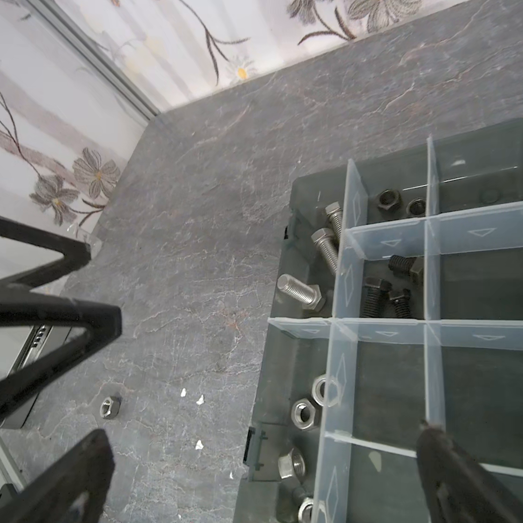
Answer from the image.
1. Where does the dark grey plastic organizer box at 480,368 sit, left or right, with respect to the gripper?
Right, judging by the image.
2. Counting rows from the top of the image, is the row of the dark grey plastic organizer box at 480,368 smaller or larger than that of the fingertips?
The row number is smaller for the dark grey plastic organizer box at 480,368.
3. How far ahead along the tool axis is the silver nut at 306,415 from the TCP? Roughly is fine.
Looks like 13 centimetres.
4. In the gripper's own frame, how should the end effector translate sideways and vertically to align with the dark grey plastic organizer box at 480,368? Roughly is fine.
Move 15 centimetres to the right and 7 centimetres down.
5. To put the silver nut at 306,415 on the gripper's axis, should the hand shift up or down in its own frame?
In the gripper's own frame, pointing straight at the silver nut at 306,415 requires the gripper to move down.
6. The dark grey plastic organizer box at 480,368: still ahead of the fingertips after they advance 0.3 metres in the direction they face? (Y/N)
N.
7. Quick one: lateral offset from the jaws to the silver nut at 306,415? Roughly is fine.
From here, 4 centimetres to the right.
